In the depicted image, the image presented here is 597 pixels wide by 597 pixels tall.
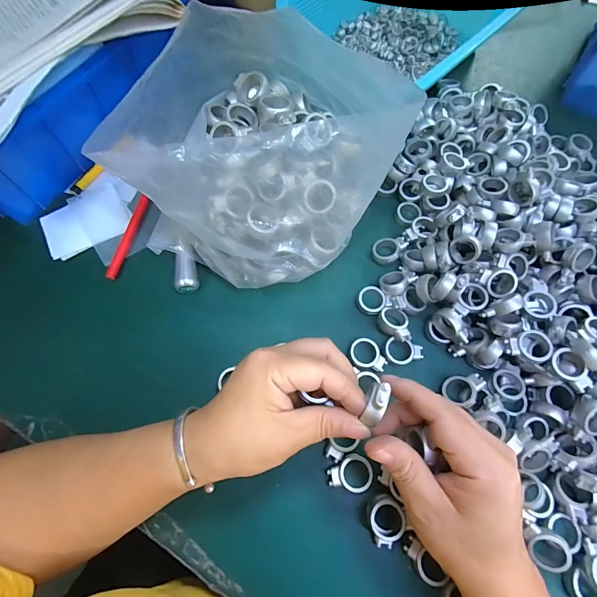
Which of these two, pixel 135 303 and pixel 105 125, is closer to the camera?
pixel 105 125

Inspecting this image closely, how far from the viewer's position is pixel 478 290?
306 millimetres

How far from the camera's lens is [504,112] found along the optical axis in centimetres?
37.5

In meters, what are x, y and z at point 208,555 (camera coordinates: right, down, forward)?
(-0.066, 0.187, 0.248)

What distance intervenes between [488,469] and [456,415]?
0.029 m

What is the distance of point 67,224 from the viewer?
318mm

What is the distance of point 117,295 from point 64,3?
23.4 centimetres

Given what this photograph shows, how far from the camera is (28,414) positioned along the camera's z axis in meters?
0.271

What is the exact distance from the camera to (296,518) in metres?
0.255

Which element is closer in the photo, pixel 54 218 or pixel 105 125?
pixel 105 125

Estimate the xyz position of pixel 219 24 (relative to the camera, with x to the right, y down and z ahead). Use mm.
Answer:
(-54, -185, 224)

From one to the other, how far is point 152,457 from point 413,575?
0.660 feet

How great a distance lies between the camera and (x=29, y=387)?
28.1 centimetres

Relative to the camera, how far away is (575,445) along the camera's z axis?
0.275 metres

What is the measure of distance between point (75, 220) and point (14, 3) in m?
0.173

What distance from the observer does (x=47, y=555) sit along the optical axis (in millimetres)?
194

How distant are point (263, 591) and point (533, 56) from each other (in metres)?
0.664

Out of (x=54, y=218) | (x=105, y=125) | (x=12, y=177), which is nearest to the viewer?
(x=105, y=125)

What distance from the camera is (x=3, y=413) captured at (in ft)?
0.891

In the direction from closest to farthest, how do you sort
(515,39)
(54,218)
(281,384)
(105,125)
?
(281,384) < (105,125) < (54,218) < (515,39)

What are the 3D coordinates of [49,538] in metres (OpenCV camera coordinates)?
(-0.141, 0.135, 0.190)

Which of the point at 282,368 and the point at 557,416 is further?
the point at 557,416

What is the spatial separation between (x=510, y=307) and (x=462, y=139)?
0.655ft
